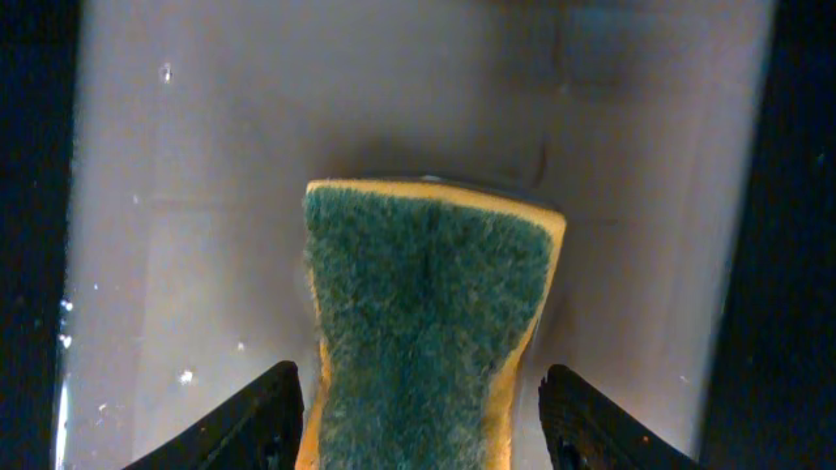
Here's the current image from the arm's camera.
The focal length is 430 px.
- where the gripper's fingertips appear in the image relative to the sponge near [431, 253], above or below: below
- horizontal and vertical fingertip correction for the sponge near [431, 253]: 0.3 cm to the right, 3.3 cm up
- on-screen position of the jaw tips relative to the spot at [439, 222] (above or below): below
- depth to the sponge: 8.2 cm
